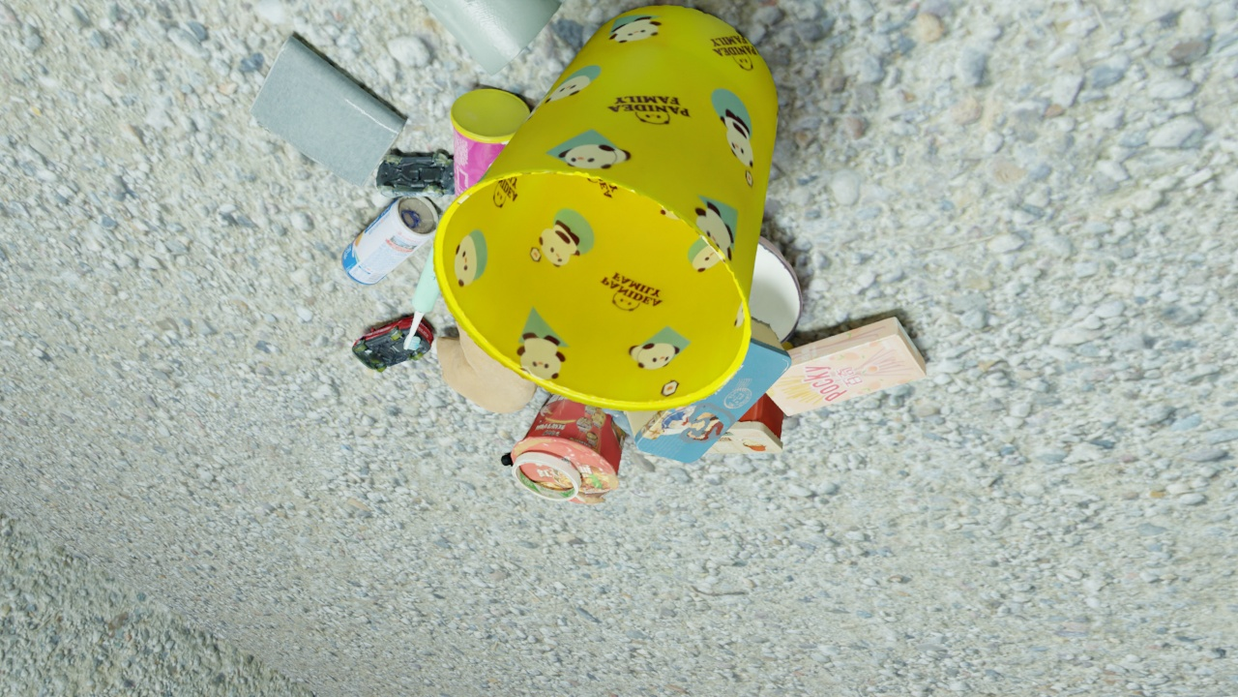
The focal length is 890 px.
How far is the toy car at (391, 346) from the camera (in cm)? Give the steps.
Endpoints: (356, 357), (434, 328)
Real size ~ 10.6 cm
Apparent size = sqrt((434 - 356)**2 + (357 - 328)**2) = 83 px
Depth = focal length * real size / apparent size = 890 * 10.6 / 83 = 113.7 cm
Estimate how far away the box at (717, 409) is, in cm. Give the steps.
Endpoints: (640, 451), (781, 345)
Real size ~ 17.5 cm
Apparent size = sqrt((781 - 640)**2 + (451 - 345)**2) = 176 px
Depth = focal length * real size / apparent size = 890 * 17.5 / 176 = 88.5 cm
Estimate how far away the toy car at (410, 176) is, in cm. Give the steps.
Endpoints: (376, 173), (453, 173)
Real size ~ 7.9 cm
Apparent size = 453 - 376 = 77 px
Depth = focal length * real size / apparent size = 890 * 7.9 / 77 = 91.3 cm
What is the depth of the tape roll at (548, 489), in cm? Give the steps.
Endpoints: (512, 466), (581, 487)
Real size ~ 8.8 cm
Apparent size = sqrt((581 - 512)**2 + (487 - 466)**2) = 72 px
Depth = focal length * real size / apparent size = 890 * 8.8 / 72 = 108.8 cm
